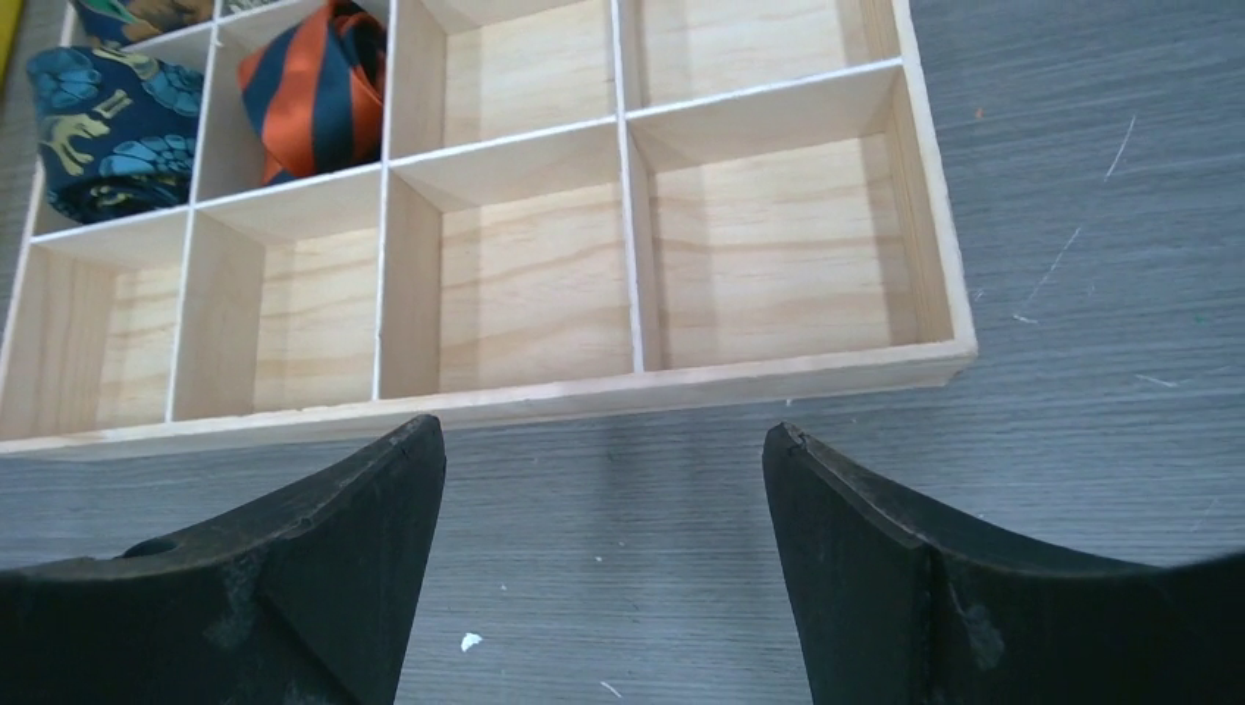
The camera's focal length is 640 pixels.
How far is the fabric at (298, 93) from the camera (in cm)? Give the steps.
Real size: about 6.8 cm
Edge pixels: (243, 106), (384, 73)
Size in the image = sqrt((384 - 243)^2 + (106 - 73)^2) = 145 px
Distance from the camera = focal length * real size / size in the image = 640 * 6.8 / 145 = 30.0 cm
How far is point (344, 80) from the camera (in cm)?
28.6
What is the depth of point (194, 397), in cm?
29.4
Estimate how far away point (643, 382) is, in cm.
22.5
